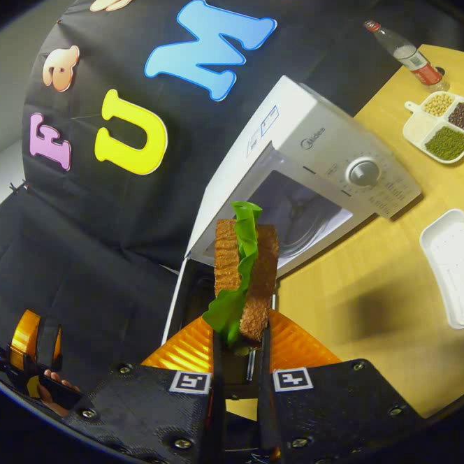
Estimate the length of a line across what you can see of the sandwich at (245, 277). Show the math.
Physical size: about 3.5 cm
Endpoints: (214, 273), (274, 282)
Apparent size = sqrt((274 - 214)^2 + (282 - 273)^2) = 61 px
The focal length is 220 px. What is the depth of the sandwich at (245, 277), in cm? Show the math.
Depth = focal length * physical size / apparent size = 220 * 3.5 / 61 = 12.6 cm
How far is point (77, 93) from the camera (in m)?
0.516
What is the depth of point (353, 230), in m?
0.399
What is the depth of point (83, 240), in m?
0.965
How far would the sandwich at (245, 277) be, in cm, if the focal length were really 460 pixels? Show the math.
Depth = focal length * physical size / apparent size = 460 * 3.5 / 61 = 26.4 cm
